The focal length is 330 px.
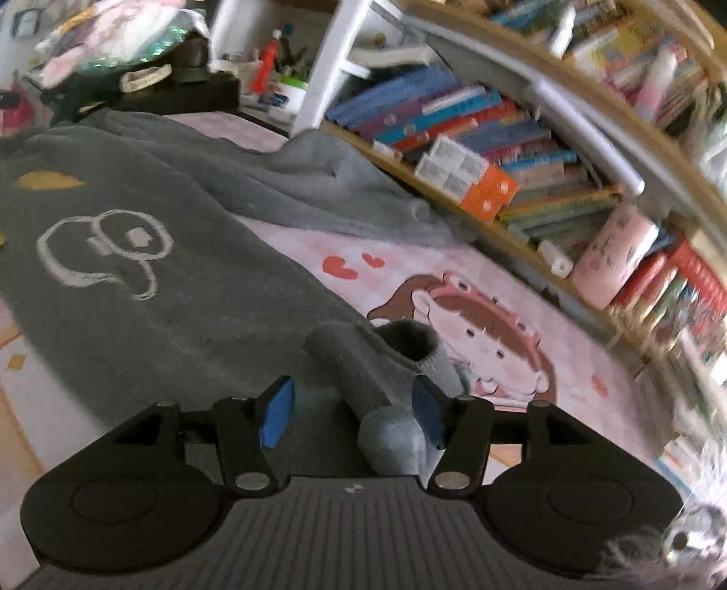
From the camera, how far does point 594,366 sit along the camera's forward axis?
38.0 cm

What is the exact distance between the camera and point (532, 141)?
0.451 metres

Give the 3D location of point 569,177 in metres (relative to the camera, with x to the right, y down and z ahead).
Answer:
(0.363, -0.207, 0.451)

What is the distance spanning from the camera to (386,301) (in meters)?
0.299

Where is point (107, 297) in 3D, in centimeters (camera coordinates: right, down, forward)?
(-15.5, -0.3, 17.5)

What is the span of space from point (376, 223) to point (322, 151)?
0.122 meters

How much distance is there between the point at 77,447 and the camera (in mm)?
111

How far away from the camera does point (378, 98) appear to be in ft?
1.784

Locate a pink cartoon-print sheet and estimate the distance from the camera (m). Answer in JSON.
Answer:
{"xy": [455, 281], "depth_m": 0.382}

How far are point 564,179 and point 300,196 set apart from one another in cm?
43.2

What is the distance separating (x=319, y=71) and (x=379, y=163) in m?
0.197

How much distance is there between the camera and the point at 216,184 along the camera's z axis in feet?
0.982

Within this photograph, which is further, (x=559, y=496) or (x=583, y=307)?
(x=583, y=307)

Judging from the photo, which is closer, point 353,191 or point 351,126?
point 353,191

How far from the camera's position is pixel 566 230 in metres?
0.479

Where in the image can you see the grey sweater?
[136, 272]

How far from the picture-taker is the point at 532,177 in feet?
1.567

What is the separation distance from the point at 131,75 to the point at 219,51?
318 millimetres

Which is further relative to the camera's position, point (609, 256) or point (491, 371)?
point (609, 256)
